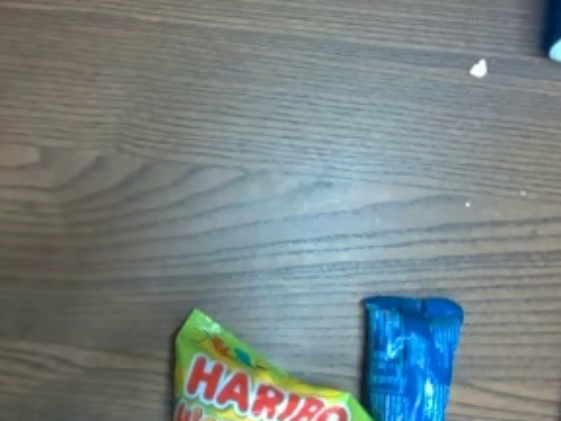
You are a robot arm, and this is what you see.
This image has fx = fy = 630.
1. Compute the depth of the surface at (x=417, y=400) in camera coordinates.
15.0in
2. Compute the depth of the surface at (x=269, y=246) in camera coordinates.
16.1in
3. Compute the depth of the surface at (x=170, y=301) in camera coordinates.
15.7in
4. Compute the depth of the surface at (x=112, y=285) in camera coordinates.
15.6in
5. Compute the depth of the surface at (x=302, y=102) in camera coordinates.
16.5in
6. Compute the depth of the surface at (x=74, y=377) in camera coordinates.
15.3in
